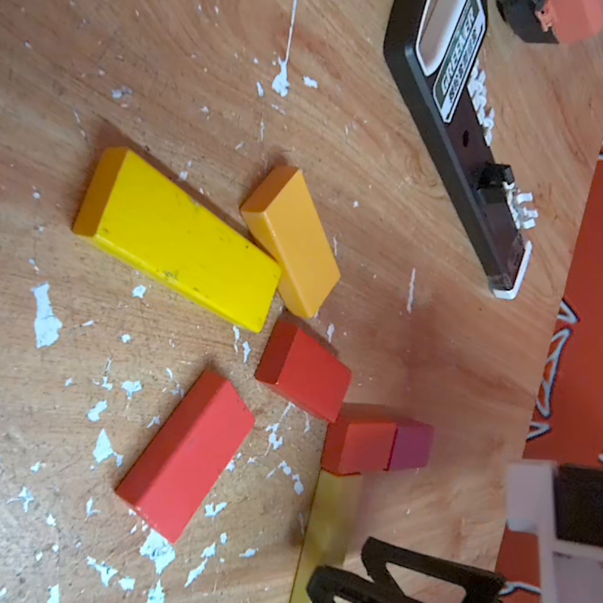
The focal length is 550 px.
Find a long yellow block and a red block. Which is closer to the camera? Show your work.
Long yellow block: pixel (139, 216), depth: about 17.9 cm
Red block: pixel (165, 486), depth: about 21.2 cm
Depths: 17.9 < 21.2
Closer: long yellow block
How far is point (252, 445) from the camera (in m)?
0.270
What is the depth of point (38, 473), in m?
0.187
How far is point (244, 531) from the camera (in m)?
0.277
